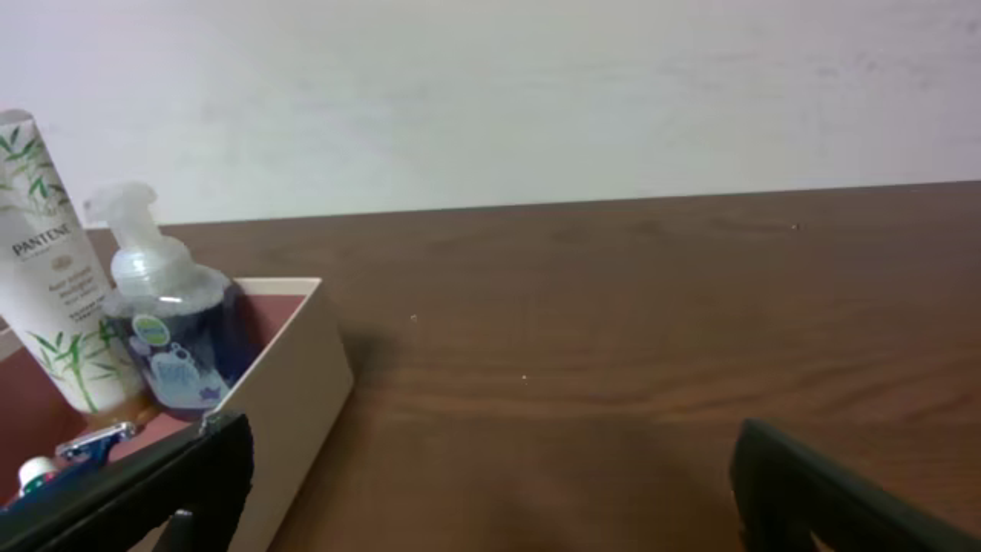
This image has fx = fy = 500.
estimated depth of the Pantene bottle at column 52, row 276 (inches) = 11.2
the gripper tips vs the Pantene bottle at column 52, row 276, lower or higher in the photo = lower
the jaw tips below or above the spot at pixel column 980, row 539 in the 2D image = above
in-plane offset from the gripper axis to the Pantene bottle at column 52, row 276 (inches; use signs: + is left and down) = [+9.9, +1.9]
